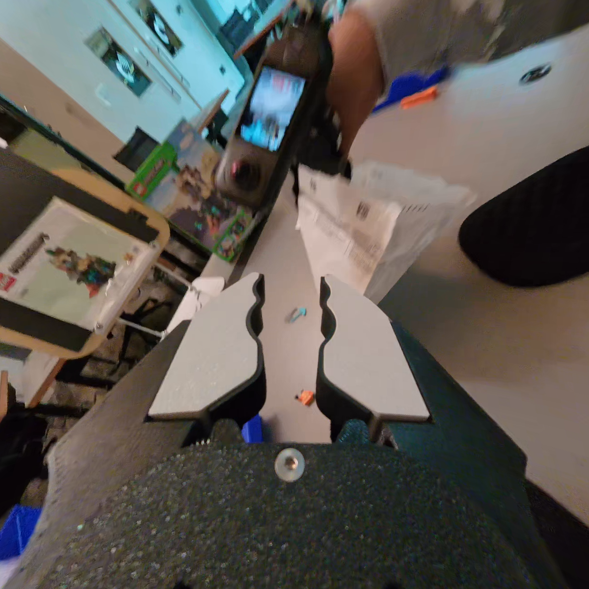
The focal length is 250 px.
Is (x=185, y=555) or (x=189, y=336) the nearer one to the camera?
(x=185, y=555)

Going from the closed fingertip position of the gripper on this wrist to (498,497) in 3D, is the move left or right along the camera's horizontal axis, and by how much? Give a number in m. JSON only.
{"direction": "right", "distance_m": 0.041}

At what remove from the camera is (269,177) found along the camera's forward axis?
16.6cm

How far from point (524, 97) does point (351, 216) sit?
0.407 metres

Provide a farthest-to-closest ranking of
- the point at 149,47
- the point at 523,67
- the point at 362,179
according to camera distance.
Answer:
the point at 149,47 > the point at 523,67 > the point at 362,179

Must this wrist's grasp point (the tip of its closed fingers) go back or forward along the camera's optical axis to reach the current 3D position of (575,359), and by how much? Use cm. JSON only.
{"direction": "forward", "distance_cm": 7.2}

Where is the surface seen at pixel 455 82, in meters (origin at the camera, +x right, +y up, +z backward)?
(0.313, 0.412, -0.480)

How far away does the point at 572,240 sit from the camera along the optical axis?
24.1 cm

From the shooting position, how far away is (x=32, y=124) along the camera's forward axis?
1094 millimetres

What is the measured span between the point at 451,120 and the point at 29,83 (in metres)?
5.489

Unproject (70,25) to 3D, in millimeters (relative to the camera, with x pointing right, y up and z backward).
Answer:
(-3108, 3733, -3423)

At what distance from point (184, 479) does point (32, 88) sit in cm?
569.8

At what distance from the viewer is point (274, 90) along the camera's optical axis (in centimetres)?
15.6

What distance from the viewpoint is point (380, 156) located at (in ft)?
1.652

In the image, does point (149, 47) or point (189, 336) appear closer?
point (189, 336)

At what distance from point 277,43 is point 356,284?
0.609 ft

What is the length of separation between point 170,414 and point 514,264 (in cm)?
33.6

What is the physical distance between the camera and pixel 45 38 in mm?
3271

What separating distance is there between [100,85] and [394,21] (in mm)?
5509

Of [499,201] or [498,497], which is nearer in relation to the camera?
[498,497]

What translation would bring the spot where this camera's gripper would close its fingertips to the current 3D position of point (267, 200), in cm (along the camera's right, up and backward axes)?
(-1.8, 5.7, -3.0)

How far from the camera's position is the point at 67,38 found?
342.1 cm

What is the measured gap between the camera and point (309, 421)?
32.7 cm

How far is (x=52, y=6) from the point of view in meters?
3.290

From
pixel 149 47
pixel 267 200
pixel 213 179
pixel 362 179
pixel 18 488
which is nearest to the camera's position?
pixel 267 200

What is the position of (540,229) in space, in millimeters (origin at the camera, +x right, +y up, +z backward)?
(260, 69, -261)

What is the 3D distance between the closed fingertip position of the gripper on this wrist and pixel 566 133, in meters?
0.428
